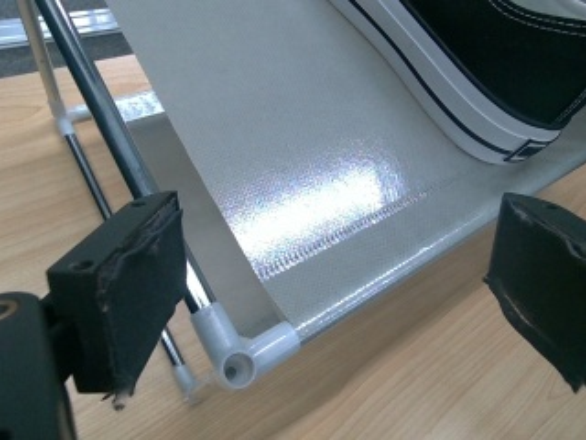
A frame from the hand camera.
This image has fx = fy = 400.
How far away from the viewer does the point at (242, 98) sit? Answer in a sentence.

It's roughly 179 mm from the lens.

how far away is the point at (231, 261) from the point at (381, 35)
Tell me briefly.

Best guess: 215 mm.

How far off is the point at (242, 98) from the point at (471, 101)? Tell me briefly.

Around 106 mm, point to point.

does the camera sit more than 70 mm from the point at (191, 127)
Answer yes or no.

Yes

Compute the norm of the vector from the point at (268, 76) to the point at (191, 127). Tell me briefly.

Straight line: 48 mm.

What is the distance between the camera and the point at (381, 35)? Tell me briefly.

Somewhere near 209 mm.

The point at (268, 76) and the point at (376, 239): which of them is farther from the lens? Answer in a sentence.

The point at (268, 76), it's more distant.

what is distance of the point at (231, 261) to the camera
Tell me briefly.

345 mm from the camera.

